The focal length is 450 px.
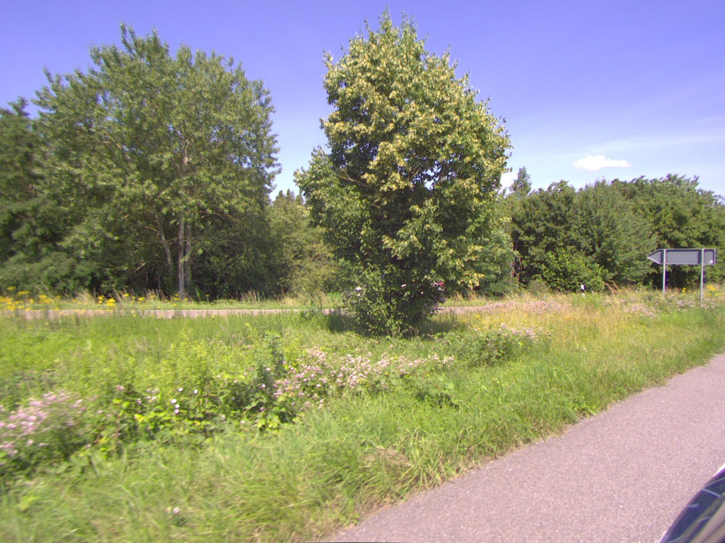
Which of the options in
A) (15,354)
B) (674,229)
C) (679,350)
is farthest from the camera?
(674,229)

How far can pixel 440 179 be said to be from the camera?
10721mm

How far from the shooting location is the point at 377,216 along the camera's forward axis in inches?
437

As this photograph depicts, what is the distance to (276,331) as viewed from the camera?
31.8ft

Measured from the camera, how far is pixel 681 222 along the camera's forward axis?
125 ft

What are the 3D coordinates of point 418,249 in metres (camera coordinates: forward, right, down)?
(8.67, 1.08, -0.41)

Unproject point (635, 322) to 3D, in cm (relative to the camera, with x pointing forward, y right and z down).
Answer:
(1144, 685, 122)

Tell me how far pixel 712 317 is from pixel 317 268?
2279 centimetres

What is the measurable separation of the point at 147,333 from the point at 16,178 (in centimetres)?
2383

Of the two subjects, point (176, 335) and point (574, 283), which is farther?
point (574, 283)

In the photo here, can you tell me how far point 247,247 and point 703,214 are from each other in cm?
3842

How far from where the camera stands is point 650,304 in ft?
45.4

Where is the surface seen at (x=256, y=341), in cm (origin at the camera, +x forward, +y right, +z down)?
(937, -221, 142)

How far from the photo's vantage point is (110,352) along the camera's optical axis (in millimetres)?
8486

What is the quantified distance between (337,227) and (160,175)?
2047 centimetres

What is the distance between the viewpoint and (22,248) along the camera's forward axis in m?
28.6

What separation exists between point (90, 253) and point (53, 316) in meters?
20.2

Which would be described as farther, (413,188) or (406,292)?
(413,188)

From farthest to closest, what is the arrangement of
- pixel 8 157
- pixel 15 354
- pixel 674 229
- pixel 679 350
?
1. pixel 674 229
2. pixel 8 157
3. pixel 15 354
4. pixel 679 350

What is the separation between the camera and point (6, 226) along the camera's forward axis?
105 ft

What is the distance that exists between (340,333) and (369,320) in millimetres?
1016

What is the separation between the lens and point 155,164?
74.6 feet

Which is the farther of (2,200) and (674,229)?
(674,229)
